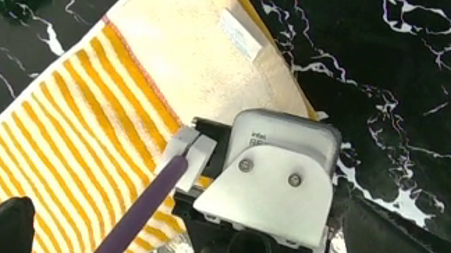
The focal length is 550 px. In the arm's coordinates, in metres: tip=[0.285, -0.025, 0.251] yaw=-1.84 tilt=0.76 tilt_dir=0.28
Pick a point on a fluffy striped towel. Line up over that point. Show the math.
Fluffy striped towel: at (183, 50)
Going straight down, the gripper lands at: (266, 152)
Error right in the picture ~ -0.119 m
Error up in the picture ~ 0.022 m
Picture right, in the arm's axes = (cos(yaw), sin(yaw)) = (cos(-1.84), sin(-1.84)) = (-0.266, -0.964)
Picture up, in the arm's axes = (-sin(yaw), cos(yaw)) = (0.964, -0.266)
Move = error right * picture right + error up * picture up = -0.119 * (-0.266, -0.964) + 0.022 * (0.964, -0.266) = (0.053, 0.109) m
Target = tip + move = (0.285, -0.025) + (0.053, 0.109) = (0.338, 0.084) m
Length of the move = sqrt(0.053**2 + 0.109**2) = 0.121 m
Lined up already (within 0.02 m)? 0.121 >= 0.02, so no
